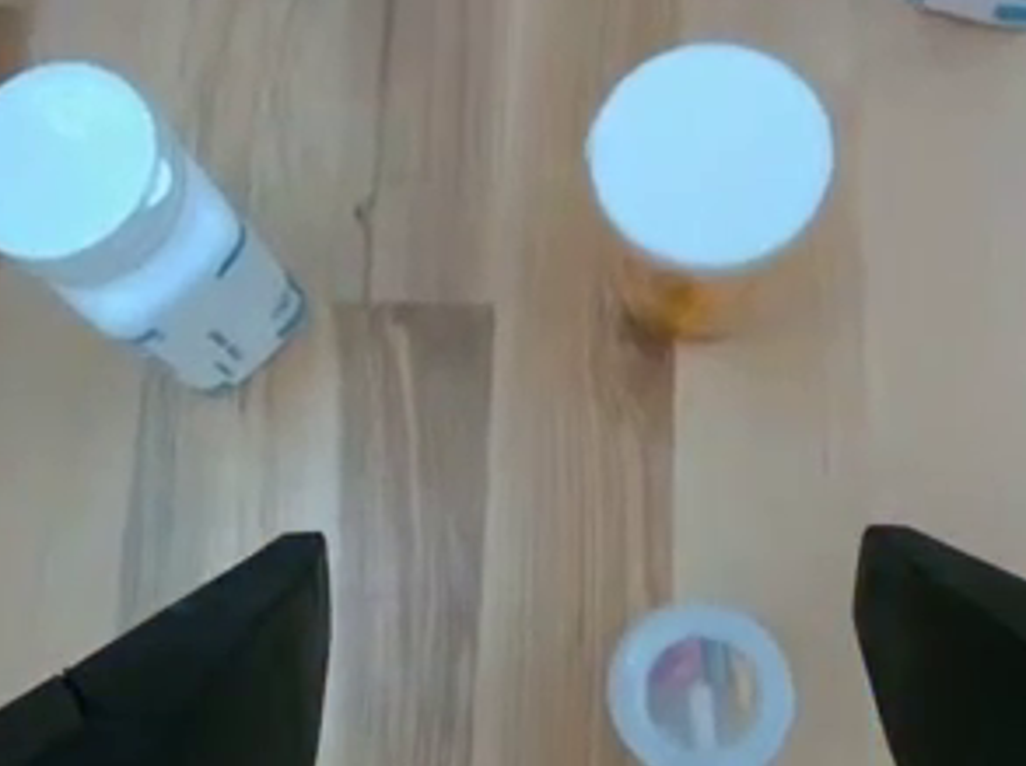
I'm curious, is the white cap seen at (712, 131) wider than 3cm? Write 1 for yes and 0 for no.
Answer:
1
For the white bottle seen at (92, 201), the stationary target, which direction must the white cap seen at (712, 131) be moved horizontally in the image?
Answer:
Left
